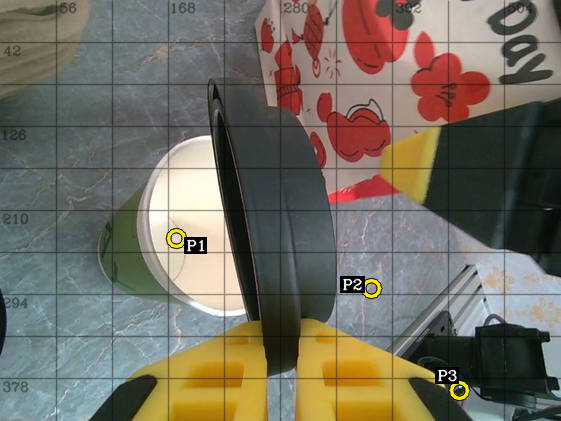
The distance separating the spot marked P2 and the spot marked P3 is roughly 23 cm.
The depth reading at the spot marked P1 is 25 cm.
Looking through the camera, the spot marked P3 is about 50 cm away.
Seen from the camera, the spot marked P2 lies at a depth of 44 cm.
